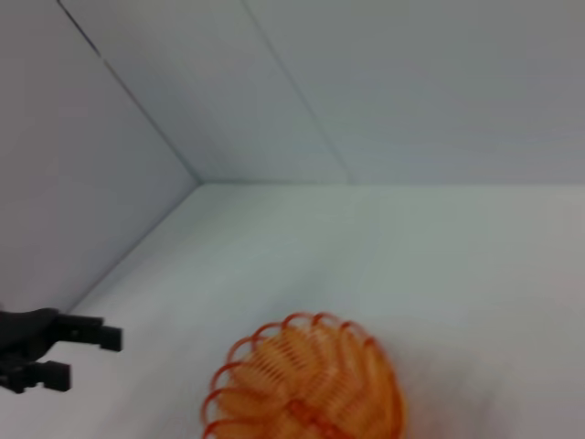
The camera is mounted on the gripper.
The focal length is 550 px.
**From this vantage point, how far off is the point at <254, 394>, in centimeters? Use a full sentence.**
The point at <254, 394> lies at roughly 41.2 cm from the camera.

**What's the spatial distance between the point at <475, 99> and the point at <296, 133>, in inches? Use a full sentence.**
The distance separating the point at <475, 99> and the point at <296, 133> is roughly 9.3 in.

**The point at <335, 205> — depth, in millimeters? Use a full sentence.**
The estimated depth of the point at <335, 205> from the camera is 617 mm.

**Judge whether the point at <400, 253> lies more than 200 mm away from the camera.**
Yes

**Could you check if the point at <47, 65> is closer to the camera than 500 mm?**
No

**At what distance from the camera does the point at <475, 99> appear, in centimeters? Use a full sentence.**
The z-distance from the camera to the point at <475, 99> is 42.6 cm.

